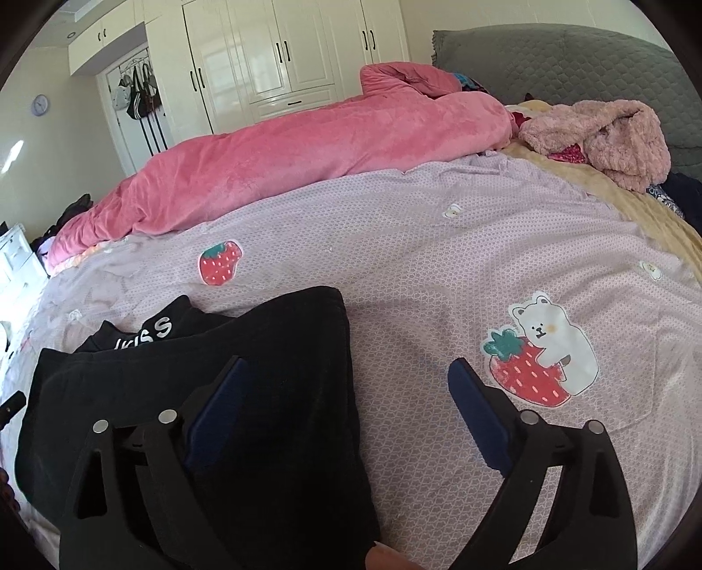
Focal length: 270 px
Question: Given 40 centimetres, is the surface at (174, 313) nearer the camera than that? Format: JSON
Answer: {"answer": true}

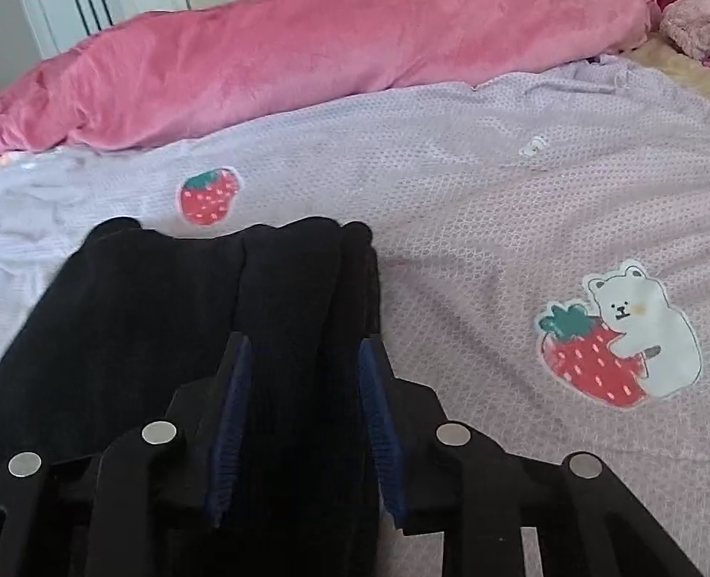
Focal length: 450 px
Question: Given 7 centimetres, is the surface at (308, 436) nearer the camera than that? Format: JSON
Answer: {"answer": false}

